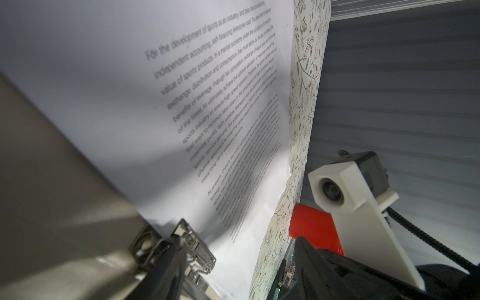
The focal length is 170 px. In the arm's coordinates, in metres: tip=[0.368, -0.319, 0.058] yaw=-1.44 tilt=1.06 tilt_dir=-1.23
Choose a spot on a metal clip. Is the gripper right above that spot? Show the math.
Metal clip: pixel (197, 249)
Going straight down, the gripper lands at: (192, 225)
Error right in the image ~ 0.002 m
Error up in the image ~ -0.019 m
Image right, in the arm's axes = (cos(yaw), sin(yaw)) = (cos(-1.44), sin(-1.44)) = (0.130, -0.991)
Image up, in the arm's axes = (-sin(yaw), cos(yaw)) = (0.991, 0.130)
Move = error right * image right + error up * image up = 0.002 * (0.130, -0.991) + (-0.019) * (0.991, 0.130) = (-0.019, -0.004) m
Goal = tip + move = (0.368, -0.319) + (-0.019, -0.004) = (0.349, -0.323) m
Distance to move = sqrt((-0.019)**2 + (-0.004)**2) = 0.019 m
Lined up (within 0.02 m)? 0.019 < 0.02, so yes
